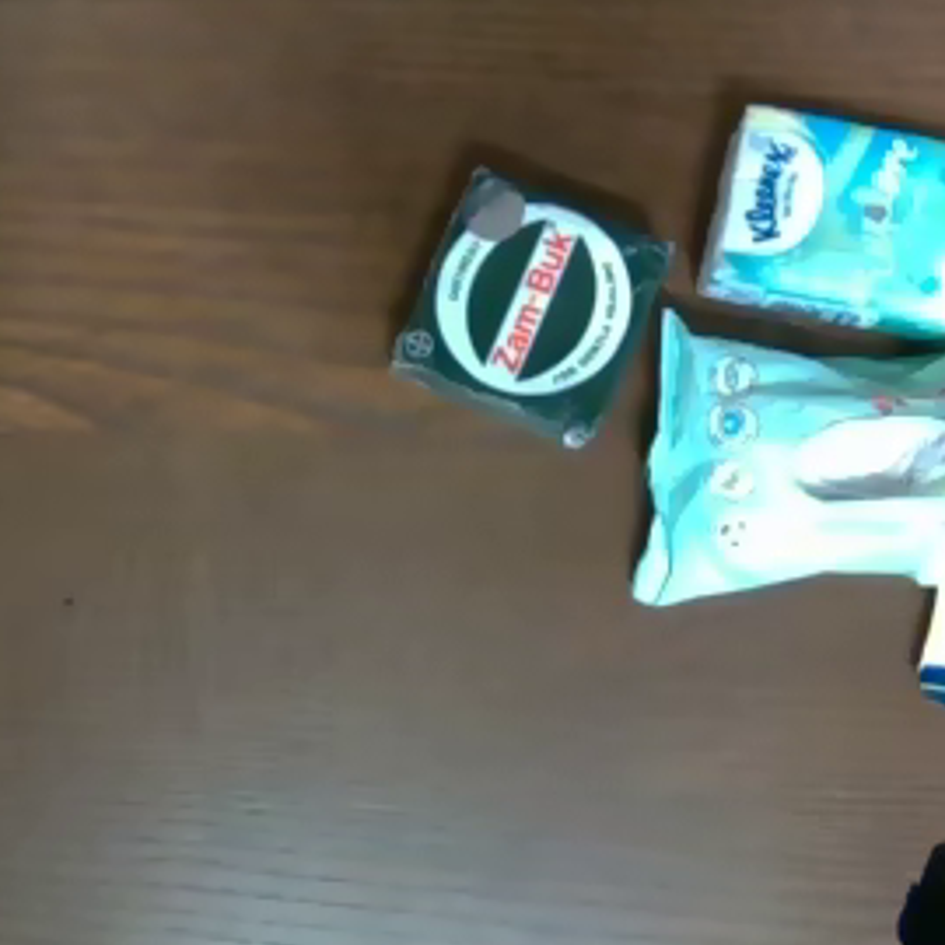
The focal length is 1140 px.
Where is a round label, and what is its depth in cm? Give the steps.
Location: (530, 292)
Edge pixels: (447, 342), (626, 262)
Size in the image = sqrt((626 - 447)^2 + (342 - 262)^2) = 196 px
True size ≈ 5.6 cm
Depth = focal length * true size / size in the image = 1140 * 5.6 / 196 = 32.6 cm
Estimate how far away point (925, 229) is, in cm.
31.4
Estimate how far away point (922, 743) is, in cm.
33.1
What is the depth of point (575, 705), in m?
0.339
